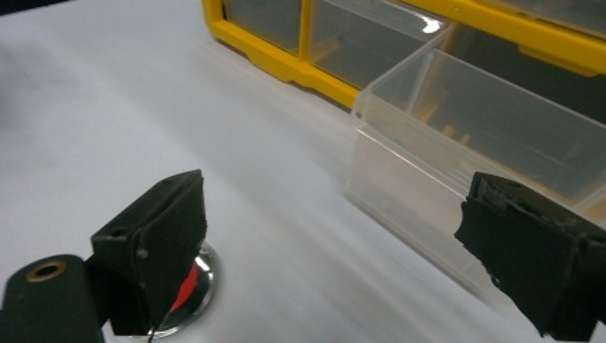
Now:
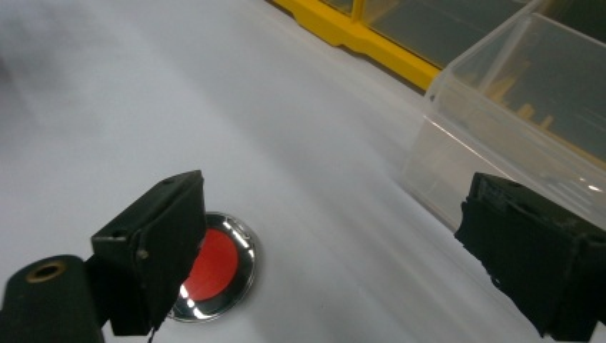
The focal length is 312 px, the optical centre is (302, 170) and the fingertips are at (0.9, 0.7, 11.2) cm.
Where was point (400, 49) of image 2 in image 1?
[343, 83]
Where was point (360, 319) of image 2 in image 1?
[317, 322]
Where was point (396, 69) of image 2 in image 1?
[340, 100]
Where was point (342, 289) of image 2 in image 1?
[298, 295]
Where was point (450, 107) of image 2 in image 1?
[381, 125]
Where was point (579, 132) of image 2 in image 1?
[491, 146]
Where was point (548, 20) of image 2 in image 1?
[448, 56]
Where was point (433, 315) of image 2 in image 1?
[385, 313]
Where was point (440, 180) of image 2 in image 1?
[383, 192]
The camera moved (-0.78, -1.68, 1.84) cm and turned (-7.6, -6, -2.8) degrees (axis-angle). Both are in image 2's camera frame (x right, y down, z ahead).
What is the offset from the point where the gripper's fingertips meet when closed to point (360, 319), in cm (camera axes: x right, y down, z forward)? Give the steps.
Match in image 1: (317, 322)
Lens distortion: small
Without the rotation = (317, 322) rotated by (7.6, 6, 2.8) degrees = (342, 276)
Shift in y = 276 − 319 = -43 px
Pixels from centre = 276 − 170 = 106 px
Depth = (focal length × move down − pixels from centre × move ahead) ÷ shift = (312 × (-1.68) − 106 × 1.84) ÷ (-43) = (-524.16 − 195.04) ÷ (-43) = -719.2 ÷ (-43) = 16.7 cm
Right of the camera = (x − centre x) × depth ÷ focal length = (360 − 302) × 16.7 ÷ 312 = 3.1 cm
Down from the camera = (y − centre y) × depth ÷ focal length = (319 − 170) × 16.7 ÷ 312 = 8.0 cm
From the fingertips = (right, down, depth) − fingertips = (3.1, 8.0, 16.7) − (0.9, 0.7, 11.2) = (2.2, 7.3, 5.5) cm
Between the fingers? no
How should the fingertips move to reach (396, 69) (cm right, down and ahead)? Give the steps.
Match in image 1: (340, 100)
Lens distortion: small
Without the rotation = (340, 100) rotated by (7.6, 6, 2.8) degrees = (381, 56)
Shift in x = 381 − 396 = -15 px
Pixels from centre = 381 − 302 = 79 px
Depth = (focal length × move right − pixels from centre × move ahead) ÷ shift = (312 × (-0.78) − 79 × 1.84) ÷ (-15) = (-243.36 − 145.36) ÷ (-15) = -388.72 ÷ (-15) = 25.9 cm
Right of the camera ≈ 7.9 cm
Down from the camera ≈ -8.5 cm
From the fingertips = (right, down, depth) − fingertips = (7.9, -8.5, 25.9) − (0.9, 0.7, 11.2) = (7.0, -9.2, 14.7) cm
Between the fingers? no
